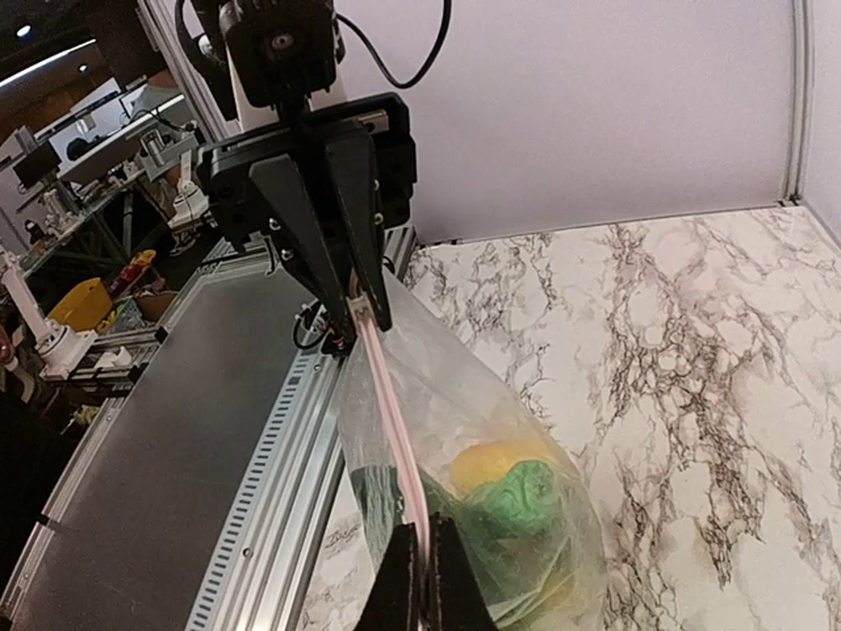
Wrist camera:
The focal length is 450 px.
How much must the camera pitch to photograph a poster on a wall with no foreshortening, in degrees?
39 deg

